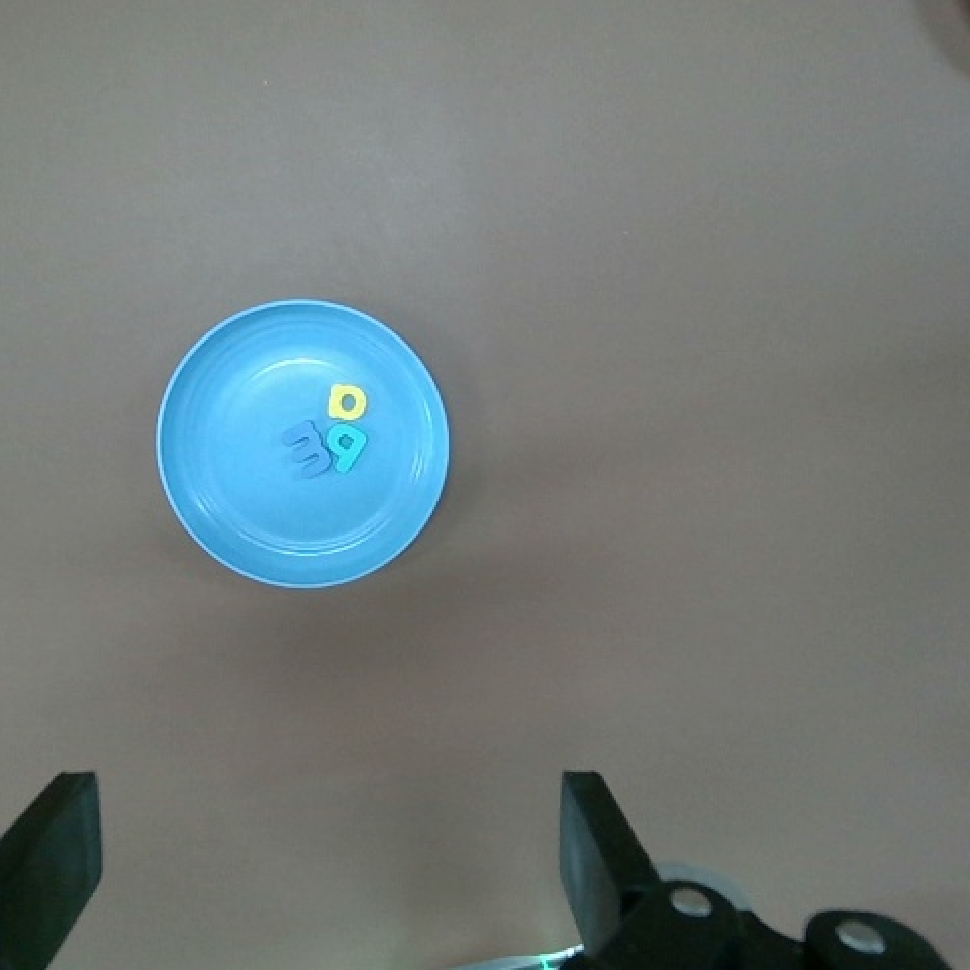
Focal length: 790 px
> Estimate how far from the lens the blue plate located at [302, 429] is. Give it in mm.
544 millimetres
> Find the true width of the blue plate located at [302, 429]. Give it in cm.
19.5 centimetres
